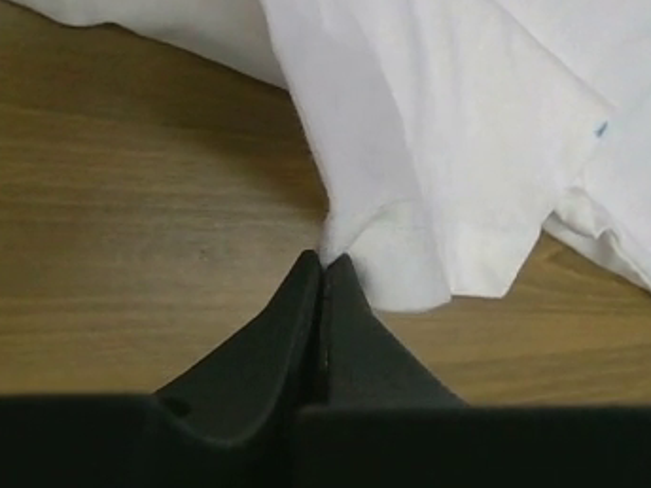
depth margin the point at (536,331) over the point at (263,157) = 8 centimetres
the point at (527,0) z-depth = 28 centimetres
deeper object, the point at (296,330) vs the point at (464,352) = the point at (464,352)
measured depth of the point at (604,227) = 32 centimetres
